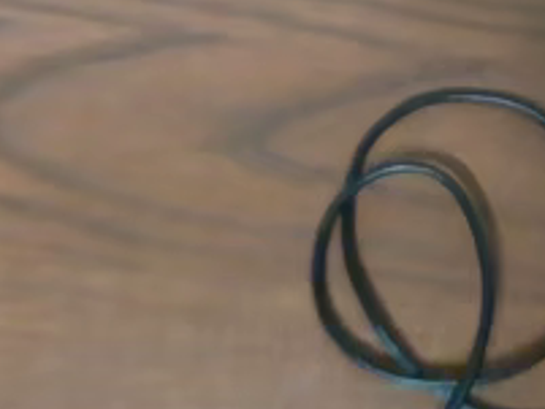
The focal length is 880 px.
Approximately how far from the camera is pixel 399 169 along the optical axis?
34.1cm

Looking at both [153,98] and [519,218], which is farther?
[153,98]

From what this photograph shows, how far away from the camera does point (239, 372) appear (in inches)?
13.12

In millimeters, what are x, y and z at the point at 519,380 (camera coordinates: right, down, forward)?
(92, 66, 316)

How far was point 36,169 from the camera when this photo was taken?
0.366 m

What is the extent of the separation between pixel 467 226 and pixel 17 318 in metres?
0.177

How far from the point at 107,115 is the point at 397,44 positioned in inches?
4.68

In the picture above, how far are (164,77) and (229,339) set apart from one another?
0.109 metres

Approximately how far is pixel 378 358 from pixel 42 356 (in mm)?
129

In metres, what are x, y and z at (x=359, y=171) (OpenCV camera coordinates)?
(0.035, -0.012, 0.345)

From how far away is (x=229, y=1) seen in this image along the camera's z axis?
0.371 m

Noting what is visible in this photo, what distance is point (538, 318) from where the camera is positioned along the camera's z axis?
1.051 ft

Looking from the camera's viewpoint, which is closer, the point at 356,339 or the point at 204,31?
the point at 356,339

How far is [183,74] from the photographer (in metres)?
0.366

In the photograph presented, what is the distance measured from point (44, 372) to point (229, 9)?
0.527ft

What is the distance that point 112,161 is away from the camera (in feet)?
1.187

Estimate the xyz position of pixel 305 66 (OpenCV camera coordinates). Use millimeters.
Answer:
(14, -54, 359)

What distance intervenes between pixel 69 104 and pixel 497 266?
18.2 cm

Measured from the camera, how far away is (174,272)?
1.138ft

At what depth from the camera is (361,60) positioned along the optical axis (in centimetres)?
35.6
